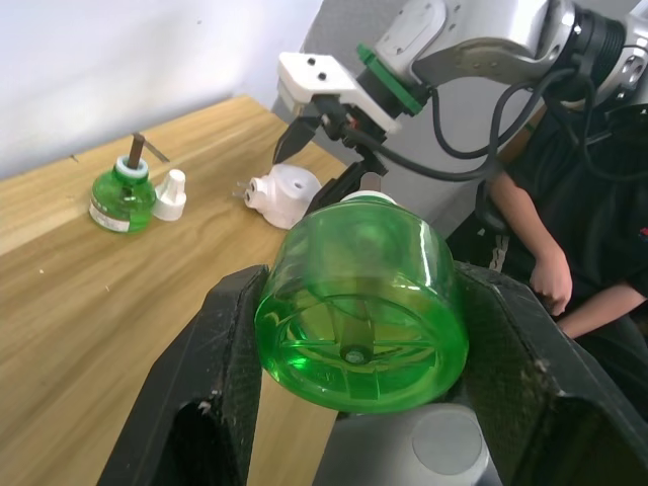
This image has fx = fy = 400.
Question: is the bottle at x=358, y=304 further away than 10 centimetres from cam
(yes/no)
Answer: no

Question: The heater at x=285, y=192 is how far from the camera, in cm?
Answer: 36.9

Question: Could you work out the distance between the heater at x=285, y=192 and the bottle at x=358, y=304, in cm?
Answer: 30.2

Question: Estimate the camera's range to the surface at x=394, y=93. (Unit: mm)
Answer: 304

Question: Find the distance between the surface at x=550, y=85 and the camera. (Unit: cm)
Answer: 28.3

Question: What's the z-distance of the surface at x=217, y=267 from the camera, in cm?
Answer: 31.4

